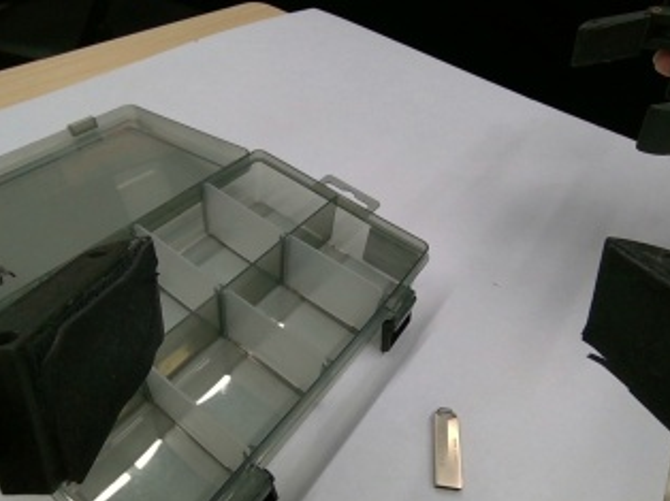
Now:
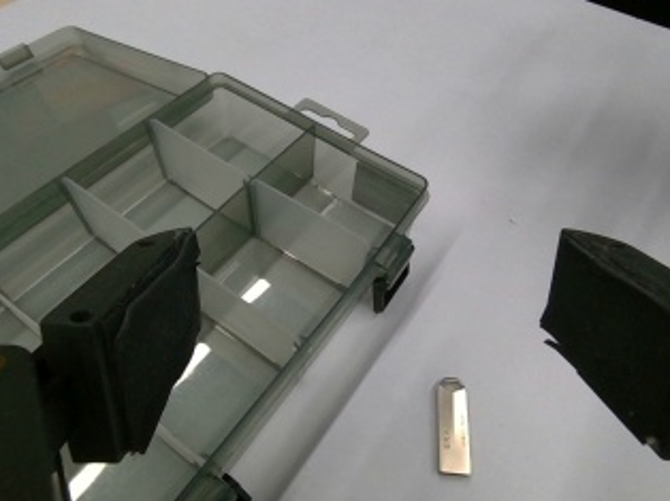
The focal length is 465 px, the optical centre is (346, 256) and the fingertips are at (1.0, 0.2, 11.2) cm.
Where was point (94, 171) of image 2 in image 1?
[157, 220]
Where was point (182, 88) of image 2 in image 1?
[226, 160]
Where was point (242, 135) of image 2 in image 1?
[271, 201]
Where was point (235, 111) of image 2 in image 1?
[269, 182]
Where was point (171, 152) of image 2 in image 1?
[217, 210]
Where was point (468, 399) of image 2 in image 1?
[459, 427]
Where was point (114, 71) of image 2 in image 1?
[166, 143]
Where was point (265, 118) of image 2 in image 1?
[294, 188]
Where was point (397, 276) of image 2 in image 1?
[402, 321]
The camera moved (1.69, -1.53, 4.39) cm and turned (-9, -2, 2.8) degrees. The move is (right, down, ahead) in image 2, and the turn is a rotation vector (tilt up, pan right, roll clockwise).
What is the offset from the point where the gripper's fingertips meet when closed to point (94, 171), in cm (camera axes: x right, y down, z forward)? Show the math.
In image 1: (157, 220)
Lens distortion: small
Corrected for the turn = (157, 220) rotated by (9, 2, -2.8) degrees = (168, 155)
Disparity in x = 168 - 94 = 74 px
Pixels from centre = 168 - 346 = -178 px
Depth = (focal length * move right - pixels from centre * move ahead) / disparity = (465 * 1.69 - (-178) * 4.39) / 74 = (785.85 - (-781.42)) / 74 = 1567.27 / 74 = 21.2 cm
Right of the camera = (x - centre x) * depth / focal length = (94 - 346) * 21.2 / 465 = -11.5 cm
Down from the camera = (y - centre y) * depth / focal length = (171 - 256) * 21.2 / 465 = -3.9 cm
From the fingertips = (right, down, depth) - fingertips = (-11.5, -3.9, 21.2) - (1.0, 0.2, 11.2) = (-12.5, -4.1, 10.0) cm
If I closed now, would that point be between the fingertips? no
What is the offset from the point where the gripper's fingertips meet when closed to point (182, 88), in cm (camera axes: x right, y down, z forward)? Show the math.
In image 1: (226, 160)
Lens distortion: small
Corrected for the turn = (226, 160) rotated by (9, 2, -2.8) degrees = (232, 88)
Disparity in x = 232 - 182 = 50 px
Pixels from centre = 232 - 346 = -114 px
Depth = (focal length * move right - pixels from centre * move ahead) / disparity = (465 * 1.69 - (-114) * 4.39) / 50 = (785.85 - (-500.46)) / 50 = 1286.31 / 50 = 25.7 cm
Right of the camera = (x - centre x) * depth / focal length = (182 - 346) * 25.7 / 465 = -9.1 cm
Down from the camera = (y - centre y) * depth / focal length = (88 - 256) * 25.7 / 465 = -9.3 cm
From the fingertips = (right, down, depth) - fingertips = (-9.1, -9.3, 25.7) - (1.0, 0.2, 11.2) = (-10.1, -9.5, 14.5) cm
If I closed now, would that point be between the fingertips? no
